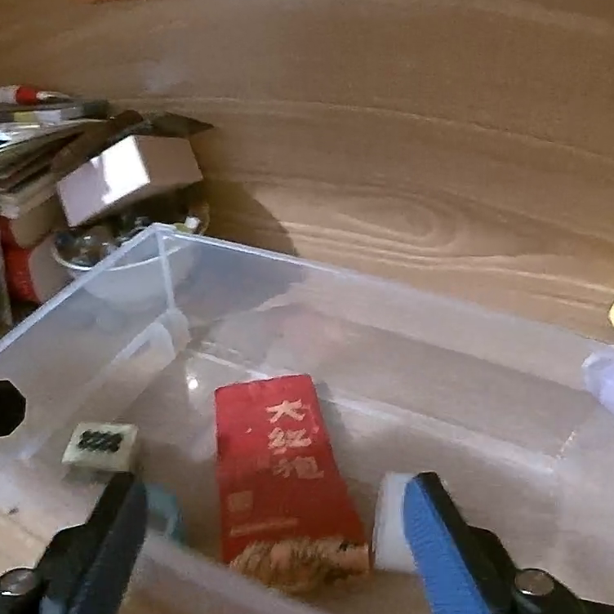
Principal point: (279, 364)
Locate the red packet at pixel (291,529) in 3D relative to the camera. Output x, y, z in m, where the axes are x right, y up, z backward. (0.008, -0.065, -0.184)
